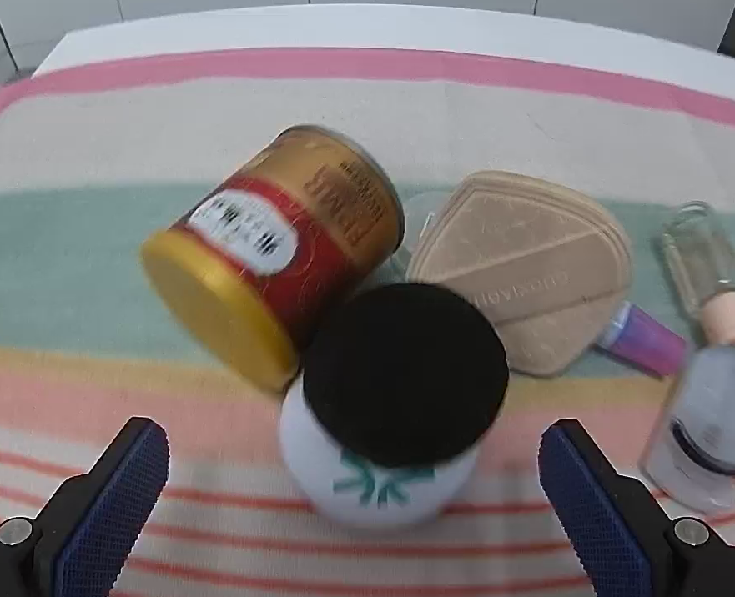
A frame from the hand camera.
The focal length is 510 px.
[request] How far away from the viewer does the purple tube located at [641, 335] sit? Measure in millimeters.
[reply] about 157 millimeters
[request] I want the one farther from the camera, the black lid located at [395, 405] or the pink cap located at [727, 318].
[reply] the pink cap
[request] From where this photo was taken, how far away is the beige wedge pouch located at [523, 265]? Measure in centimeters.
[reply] about 14.4 centimeters
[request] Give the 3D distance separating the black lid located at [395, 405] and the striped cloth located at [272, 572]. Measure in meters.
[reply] about 0.061 meters
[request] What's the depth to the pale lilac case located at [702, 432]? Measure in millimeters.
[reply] about 136 millimeters
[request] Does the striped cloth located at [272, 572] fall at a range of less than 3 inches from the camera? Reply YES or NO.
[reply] NO
